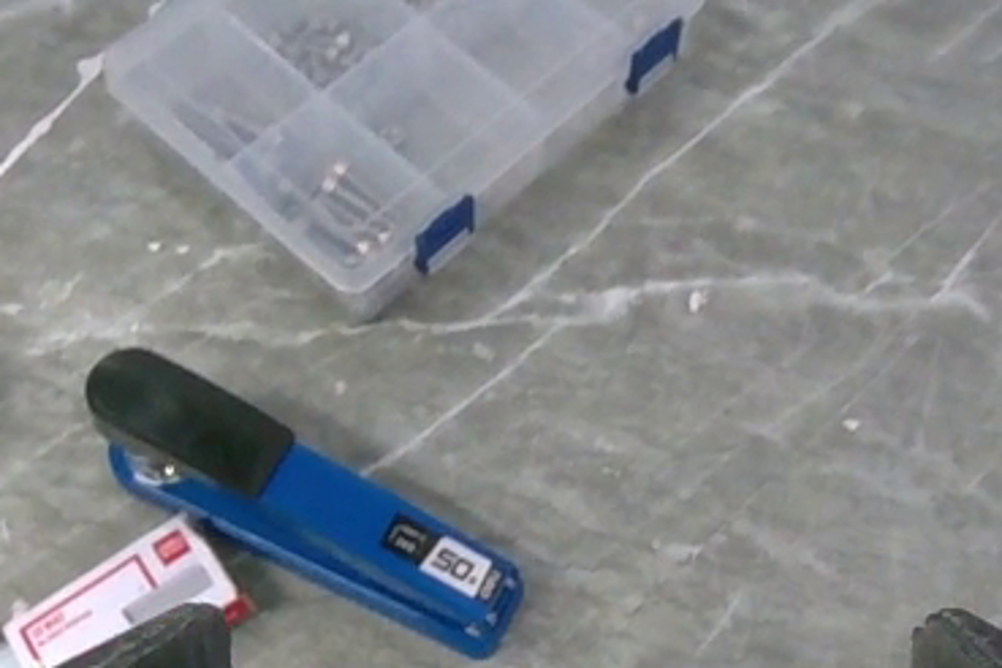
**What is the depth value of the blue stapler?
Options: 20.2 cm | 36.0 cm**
36.0 cm

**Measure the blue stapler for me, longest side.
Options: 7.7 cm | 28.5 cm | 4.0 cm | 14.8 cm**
14.8 cm

